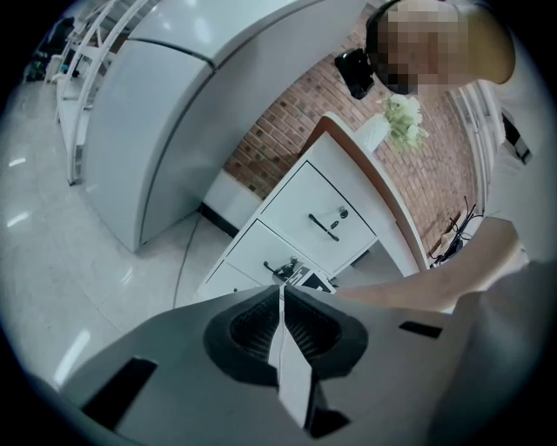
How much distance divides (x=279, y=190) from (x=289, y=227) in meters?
0.10

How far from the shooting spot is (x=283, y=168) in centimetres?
77.7

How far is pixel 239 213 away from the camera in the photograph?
0.85 metres

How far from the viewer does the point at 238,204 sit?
828 millimetres

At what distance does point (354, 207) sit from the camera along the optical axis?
309mm

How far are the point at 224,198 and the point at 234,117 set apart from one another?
504mm

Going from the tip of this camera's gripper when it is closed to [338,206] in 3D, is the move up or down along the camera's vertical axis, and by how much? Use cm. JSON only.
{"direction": "up", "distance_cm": 8.6}

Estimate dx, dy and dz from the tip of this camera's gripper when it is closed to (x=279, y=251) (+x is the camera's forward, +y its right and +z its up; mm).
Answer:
(250, -15, -33)

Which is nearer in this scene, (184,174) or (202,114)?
(202,114)

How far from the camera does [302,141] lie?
0.71 metres

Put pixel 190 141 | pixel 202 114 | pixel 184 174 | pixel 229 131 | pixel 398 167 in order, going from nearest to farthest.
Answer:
pixel 202 114 → pixel 190 141 → pixel 184 174 → pixel 229 131 → pixel 398 167

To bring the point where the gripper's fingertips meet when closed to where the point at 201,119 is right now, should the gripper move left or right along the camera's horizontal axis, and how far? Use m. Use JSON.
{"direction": "left", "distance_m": 0.236}

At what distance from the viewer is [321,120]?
22.1 cm

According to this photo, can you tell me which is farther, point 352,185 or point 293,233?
point 293,233

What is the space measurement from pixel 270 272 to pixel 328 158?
1.161ft

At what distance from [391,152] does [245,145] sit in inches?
38.21

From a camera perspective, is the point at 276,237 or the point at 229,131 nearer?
the point at 276,237

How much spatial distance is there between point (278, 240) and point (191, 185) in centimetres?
48.8

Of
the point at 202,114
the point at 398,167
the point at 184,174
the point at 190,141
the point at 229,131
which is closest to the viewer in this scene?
the point at 202,114

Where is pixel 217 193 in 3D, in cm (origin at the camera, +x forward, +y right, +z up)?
(79.9, -42.3, 17.1)

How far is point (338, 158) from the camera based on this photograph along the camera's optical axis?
0.874 feet

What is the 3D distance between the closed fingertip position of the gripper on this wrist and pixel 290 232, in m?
0.23

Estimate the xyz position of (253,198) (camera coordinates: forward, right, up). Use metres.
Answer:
(0.817, -0.181, 0.139)

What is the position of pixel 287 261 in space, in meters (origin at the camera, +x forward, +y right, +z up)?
(0.372, 0.015, -0.120)

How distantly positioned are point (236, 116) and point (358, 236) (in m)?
0.60

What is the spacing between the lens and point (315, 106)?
0.62 metres

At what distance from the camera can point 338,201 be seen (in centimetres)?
30.5
